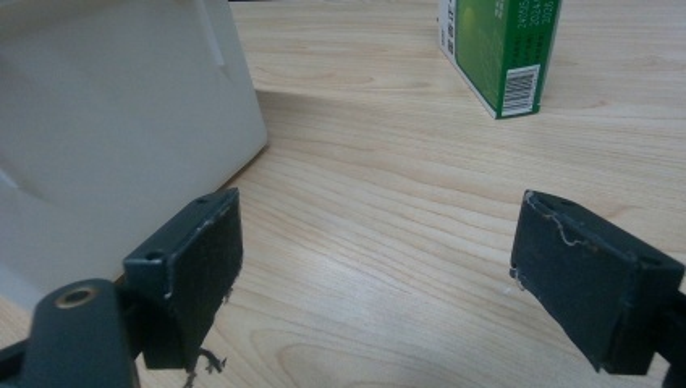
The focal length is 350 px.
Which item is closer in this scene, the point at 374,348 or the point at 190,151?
the point at 374,348

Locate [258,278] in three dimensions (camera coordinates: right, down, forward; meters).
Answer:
(-0.039, 0.039, 0.162)

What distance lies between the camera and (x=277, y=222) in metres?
0.187

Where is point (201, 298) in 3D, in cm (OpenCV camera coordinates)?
(-2.9, 2.2, 7.3)

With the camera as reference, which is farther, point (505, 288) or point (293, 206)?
point (293, 206)

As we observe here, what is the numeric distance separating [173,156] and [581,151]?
0.217 metres

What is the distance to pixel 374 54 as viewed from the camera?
1.129 ft

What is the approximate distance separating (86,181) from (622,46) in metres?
0.371

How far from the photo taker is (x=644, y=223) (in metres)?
0.152

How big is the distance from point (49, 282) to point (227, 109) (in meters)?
0.115

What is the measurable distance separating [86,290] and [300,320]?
3.66 inches

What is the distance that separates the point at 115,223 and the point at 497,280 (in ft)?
0.550

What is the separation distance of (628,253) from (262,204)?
16.8 centimetres

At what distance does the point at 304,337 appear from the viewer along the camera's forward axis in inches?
5.40

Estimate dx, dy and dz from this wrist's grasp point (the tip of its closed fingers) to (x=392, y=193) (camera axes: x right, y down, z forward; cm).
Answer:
(1.8, -0.7, 7.9)

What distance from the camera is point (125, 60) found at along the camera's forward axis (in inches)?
5.70

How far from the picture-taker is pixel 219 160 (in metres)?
0.204

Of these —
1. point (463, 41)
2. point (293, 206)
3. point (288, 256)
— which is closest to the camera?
point (288, 256)

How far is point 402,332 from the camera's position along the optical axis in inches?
5.22

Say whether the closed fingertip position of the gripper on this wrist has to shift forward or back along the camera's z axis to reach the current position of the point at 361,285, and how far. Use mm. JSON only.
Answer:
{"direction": "forward", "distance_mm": 38}

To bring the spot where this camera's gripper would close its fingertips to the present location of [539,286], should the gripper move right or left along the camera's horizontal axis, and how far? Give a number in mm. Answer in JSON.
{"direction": "right", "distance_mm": 39}

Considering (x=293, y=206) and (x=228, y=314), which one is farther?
(x=293, y=206)

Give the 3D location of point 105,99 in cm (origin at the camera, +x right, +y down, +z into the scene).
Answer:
(-9.6, -3.8, 14.2)

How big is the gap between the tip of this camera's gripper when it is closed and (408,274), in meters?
0.052

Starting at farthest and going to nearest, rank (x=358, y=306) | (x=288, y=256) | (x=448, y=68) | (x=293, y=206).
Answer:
(x=448, y=68) > (x=293, y=206) > (x=288, y=256) > (x=358, y=306)

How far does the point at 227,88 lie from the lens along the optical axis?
0.196 m

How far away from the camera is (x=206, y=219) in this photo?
7.7 cm
